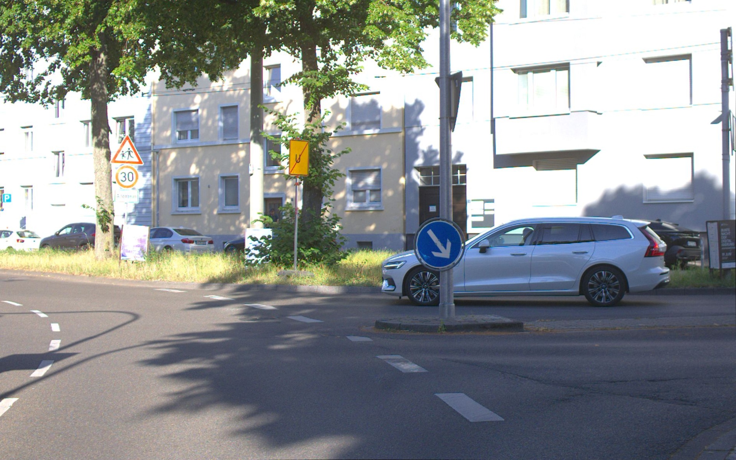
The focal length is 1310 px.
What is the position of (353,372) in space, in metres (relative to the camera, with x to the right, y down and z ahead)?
(-0.12, 1.39, 12.45)

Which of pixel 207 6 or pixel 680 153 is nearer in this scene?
pixel 207 6

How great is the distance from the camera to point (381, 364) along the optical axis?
13145 mm

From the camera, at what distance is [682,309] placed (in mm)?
20194

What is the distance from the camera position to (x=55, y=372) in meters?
12.7

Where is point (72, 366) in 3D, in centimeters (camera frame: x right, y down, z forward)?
(-297, 142, 1330)

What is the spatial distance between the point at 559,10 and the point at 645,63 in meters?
3.66

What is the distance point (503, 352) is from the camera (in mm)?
14007

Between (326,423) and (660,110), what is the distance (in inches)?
1355

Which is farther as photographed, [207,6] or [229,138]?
[229,138]

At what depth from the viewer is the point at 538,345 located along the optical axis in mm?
15035

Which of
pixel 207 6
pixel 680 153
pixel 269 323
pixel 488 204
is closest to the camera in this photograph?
pixel 269 323

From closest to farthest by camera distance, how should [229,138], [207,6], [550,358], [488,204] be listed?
[550,358]
[207,6]
[488,204]
[229,138]

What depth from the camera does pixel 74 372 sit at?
42.2 ft

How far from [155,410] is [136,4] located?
909 inches

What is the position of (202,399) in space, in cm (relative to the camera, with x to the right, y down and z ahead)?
(-133, 142, 1077)

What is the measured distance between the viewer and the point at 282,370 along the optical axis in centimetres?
1275

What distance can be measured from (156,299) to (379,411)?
15.4 m

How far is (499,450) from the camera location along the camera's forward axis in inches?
328

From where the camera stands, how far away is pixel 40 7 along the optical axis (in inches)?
1375

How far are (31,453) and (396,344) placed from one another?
22.6 ft

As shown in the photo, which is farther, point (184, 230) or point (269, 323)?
point (184, 230)

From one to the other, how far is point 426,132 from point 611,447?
40346mm
